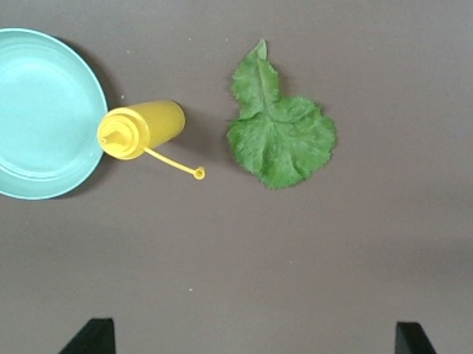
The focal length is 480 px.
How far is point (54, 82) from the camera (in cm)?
56.0
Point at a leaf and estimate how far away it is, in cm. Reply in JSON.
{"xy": [283, 138], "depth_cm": 56.3}
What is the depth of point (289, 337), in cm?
62.2
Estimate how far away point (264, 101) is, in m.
0.55
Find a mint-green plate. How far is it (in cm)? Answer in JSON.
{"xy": [22, 104], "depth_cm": 56.6}
